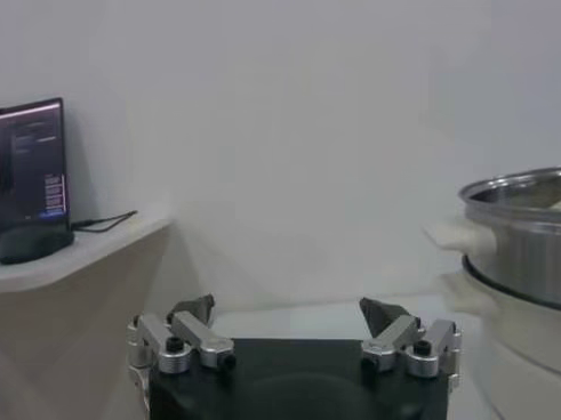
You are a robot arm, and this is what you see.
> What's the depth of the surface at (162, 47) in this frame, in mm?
Around 704 millimeters.
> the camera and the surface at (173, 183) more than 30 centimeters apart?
Yes.
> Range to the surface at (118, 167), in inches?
Around 29.4 inches.
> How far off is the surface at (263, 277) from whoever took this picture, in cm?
Around 72.5 centimeters.
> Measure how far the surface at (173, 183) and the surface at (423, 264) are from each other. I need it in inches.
Around 19.4 inches.
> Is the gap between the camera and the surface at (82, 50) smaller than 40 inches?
Yes.
